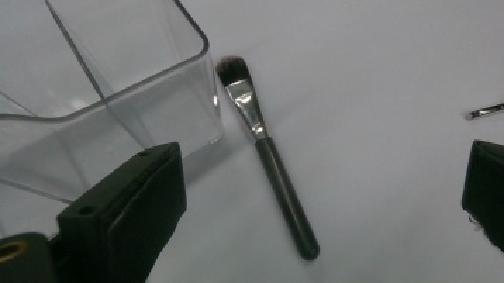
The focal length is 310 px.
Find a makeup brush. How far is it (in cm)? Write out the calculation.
Location: (231, 66)
Endpoints: (226, 56), (317, 255)
Span in the image = √((317 - 226)² + (255 - 56)²) = 219 px
Physical span ≈ 14.1 cm
Depth = focal length · physical span / span in the image = 310 · 14.1 / 219 = 20.0 cm
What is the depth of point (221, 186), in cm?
18.1
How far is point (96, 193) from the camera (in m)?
0.065
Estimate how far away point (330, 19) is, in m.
0.243
